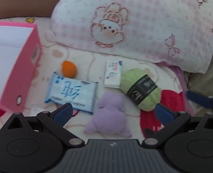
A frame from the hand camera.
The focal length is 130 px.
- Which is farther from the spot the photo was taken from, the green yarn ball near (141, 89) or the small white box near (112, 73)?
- I'd go with the small white box.
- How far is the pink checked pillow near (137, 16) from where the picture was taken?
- The depth is 13.0 inches.
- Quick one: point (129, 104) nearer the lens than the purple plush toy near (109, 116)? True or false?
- false
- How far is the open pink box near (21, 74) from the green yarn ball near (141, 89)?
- It comes to 10.9 inches.
